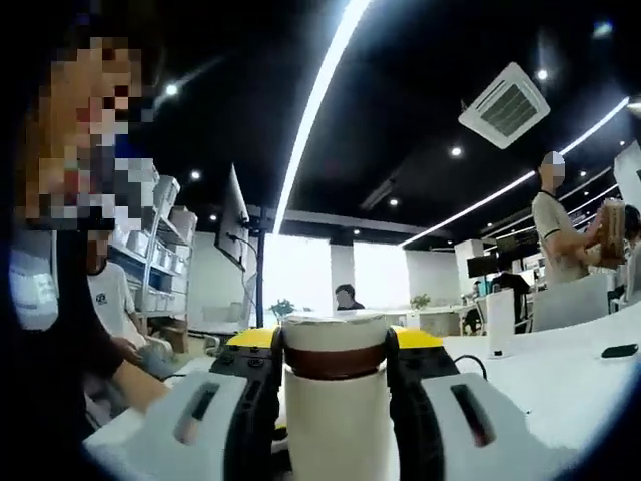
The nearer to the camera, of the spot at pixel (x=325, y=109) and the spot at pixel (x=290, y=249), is the spot at pixel (x=325, y=109).
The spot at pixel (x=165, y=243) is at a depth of 8.7 feet.
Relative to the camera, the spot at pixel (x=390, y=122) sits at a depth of 7.3 feet.
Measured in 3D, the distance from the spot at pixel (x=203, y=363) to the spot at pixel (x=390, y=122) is 8.8 feet.
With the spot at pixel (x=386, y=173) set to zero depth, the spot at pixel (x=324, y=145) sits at -1.8 feet.
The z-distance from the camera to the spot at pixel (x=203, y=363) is 1.6 feet.
